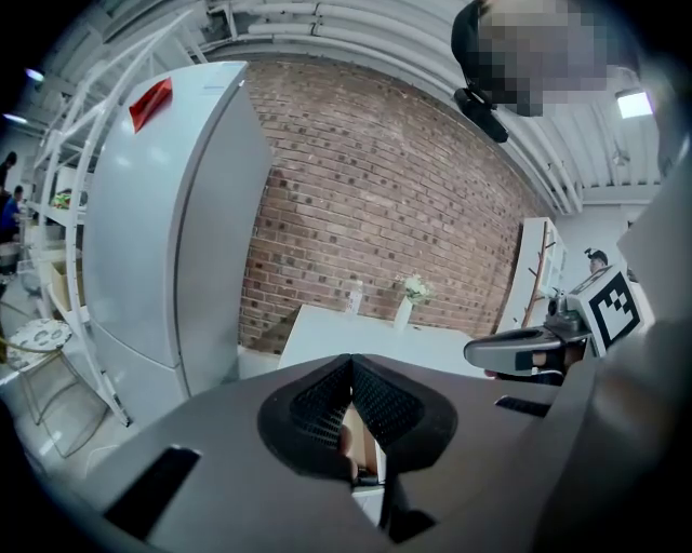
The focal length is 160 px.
Q1. Which has the larger distance to the camera, the spot at pixel (460, 350) or the spot at pixel (202, 243)?
A1. spot at pixel (460, 350)

Q2. please estimate depth for the spot at pixel (427, 255)
Answer in cm. Number only.
A2. 99.0

Q3. From the spot at pixel (330, 217), how far is the spot at pixel (396, 393)? Answer in cm. Number only.
A3. 88.0

